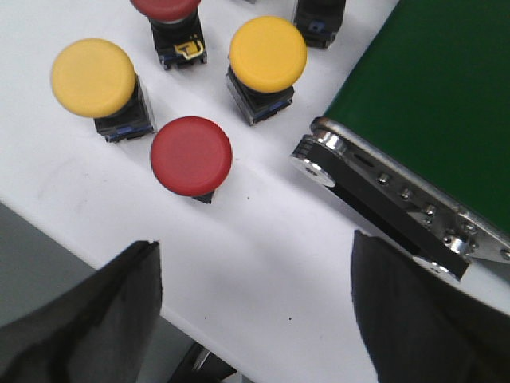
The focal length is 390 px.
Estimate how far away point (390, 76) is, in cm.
20.0
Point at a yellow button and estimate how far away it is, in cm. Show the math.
Pixel: (92, 73)
Opposite edges: (64, 49), (121, 106)
Span in pixels = √((121 − 64)² + (106 − 49)²) = 81 px
True span ≈ 3.7 cm
Depth = focal length × true span ÷ span in pixels = 390 × 3.7 ÷ 81 = 17.8 cm
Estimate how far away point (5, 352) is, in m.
0.060
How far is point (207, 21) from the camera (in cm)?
26.9
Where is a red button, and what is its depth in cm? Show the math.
Pixel: (192, 149)
Opposite edges: (154, 141), (229, 171)
Span in pixels = √((229 − 154)² + (171 − 141)²) = 81 px
True span ≈ 3.7 cm
Depth = focal length × true span ÷ span in pixels = 390 × 3.7 ÷ 81 = 17.8 cm
